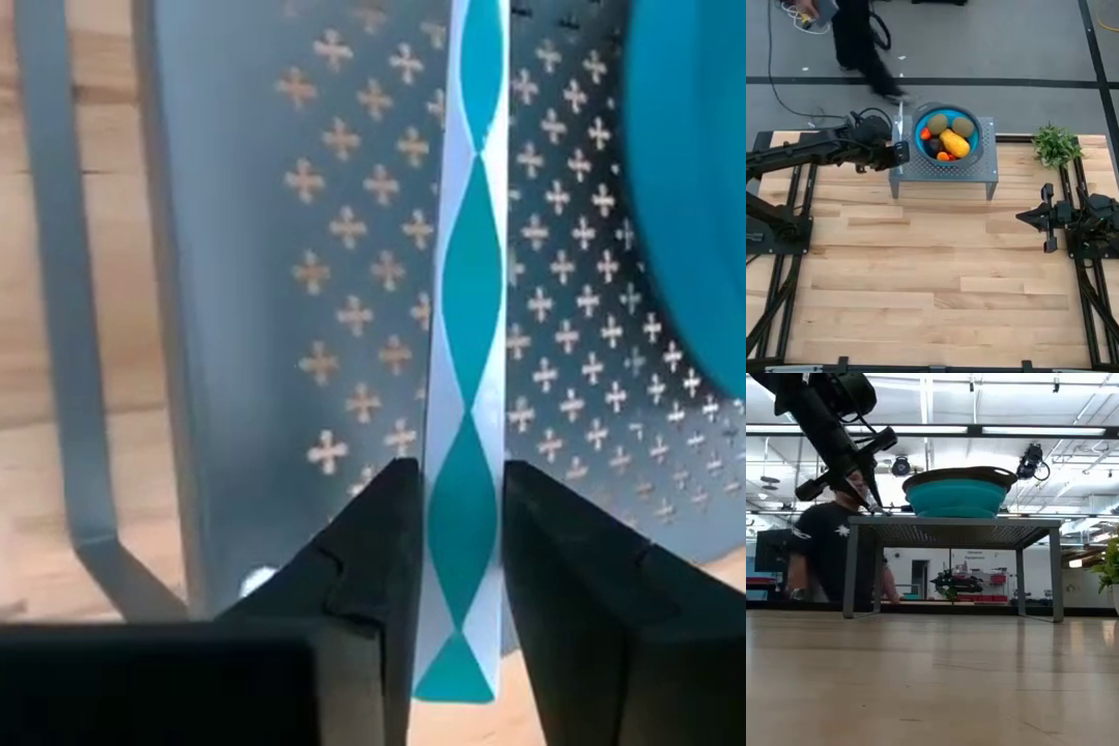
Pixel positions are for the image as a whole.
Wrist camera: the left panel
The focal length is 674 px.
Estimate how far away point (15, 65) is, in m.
0.222
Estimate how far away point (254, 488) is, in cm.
11.1
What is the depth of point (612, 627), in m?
0.063
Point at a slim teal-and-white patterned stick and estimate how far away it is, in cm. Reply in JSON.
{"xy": [471, 312], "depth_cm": 10.0}
